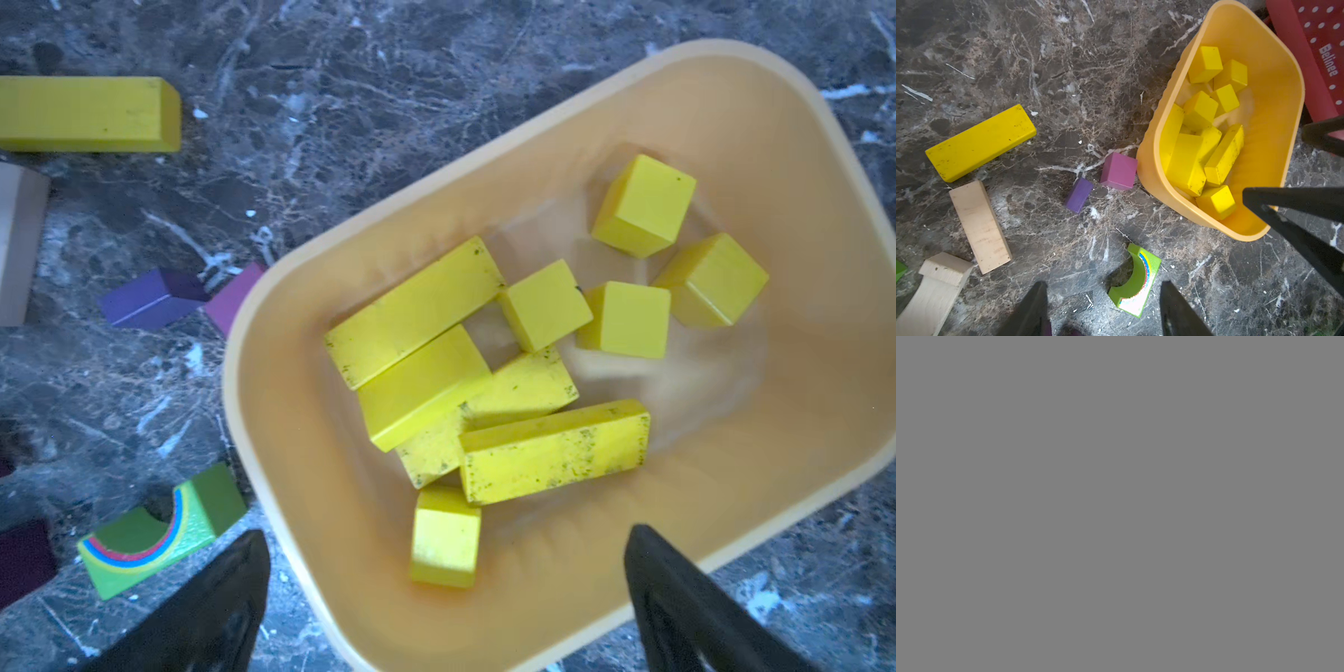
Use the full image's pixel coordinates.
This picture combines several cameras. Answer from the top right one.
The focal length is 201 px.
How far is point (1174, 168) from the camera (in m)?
0.24
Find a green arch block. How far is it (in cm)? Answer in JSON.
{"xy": [1135, 279], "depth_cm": 21.7}
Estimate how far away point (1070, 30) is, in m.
0.24
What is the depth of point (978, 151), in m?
0.18
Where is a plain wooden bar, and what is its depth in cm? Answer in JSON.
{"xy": [979, 226], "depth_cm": 17.8}
